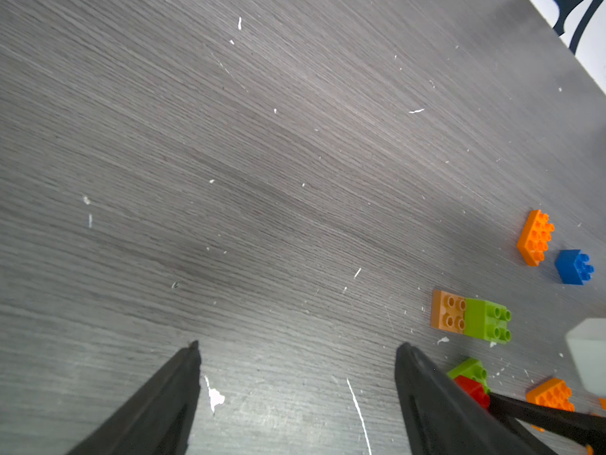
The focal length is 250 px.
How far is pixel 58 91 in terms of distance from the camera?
137 mm

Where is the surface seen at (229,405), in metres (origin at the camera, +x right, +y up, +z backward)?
(-0.046, -0.103, -0.159)

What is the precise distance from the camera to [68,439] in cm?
12.4

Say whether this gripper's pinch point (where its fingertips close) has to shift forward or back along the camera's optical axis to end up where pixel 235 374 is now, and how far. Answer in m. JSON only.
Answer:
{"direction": "forward", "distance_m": 0.066}

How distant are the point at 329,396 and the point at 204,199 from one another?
0.16 metres

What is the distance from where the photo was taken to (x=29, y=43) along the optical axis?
0.436ft

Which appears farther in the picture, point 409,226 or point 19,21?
point 409,226

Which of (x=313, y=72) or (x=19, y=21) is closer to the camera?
(x=19, y=21)

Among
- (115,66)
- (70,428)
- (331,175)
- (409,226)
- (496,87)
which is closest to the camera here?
(70,428)

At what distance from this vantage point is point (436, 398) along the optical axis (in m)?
0.07

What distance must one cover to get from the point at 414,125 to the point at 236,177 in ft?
0.64

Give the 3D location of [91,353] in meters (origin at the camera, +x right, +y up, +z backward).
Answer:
(-0.112, -0.062, -0.132)

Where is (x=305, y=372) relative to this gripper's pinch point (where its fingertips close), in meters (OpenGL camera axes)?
(0.006, -0.048, -0.087)

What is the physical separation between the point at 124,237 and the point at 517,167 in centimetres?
44.1

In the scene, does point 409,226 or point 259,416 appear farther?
point 409,226

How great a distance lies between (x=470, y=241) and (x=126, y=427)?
0.32 metres

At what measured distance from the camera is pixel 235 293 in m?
0.17

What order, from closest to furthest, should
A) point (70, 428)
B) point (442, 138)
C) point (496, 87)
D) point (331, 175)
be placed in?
point (70, 428) < point (331, 175) < point (442, 138) < point (496, 87)

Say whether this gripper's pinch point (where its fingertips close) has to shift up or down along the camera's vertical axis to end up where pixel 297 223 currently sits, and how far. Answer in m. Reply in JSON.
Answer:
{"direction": "up", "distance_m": 0.051}

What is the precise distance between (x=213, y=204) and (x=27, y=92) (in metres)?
0.11

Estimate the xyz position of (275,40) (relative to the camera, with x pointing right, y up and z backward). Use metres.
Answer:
(-0.023, 0.144, -0.204)

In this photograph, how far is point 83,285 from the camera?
0.13 metres

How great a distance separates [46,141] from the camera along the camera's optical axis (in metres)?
0.13

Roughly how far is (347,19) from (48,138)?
257 millimetres

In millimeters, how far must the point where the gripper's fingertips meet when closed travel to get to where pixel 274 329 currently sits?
84

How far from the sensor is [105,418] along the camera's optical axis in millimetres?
132

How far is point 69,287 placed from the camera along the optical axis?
13.0cm
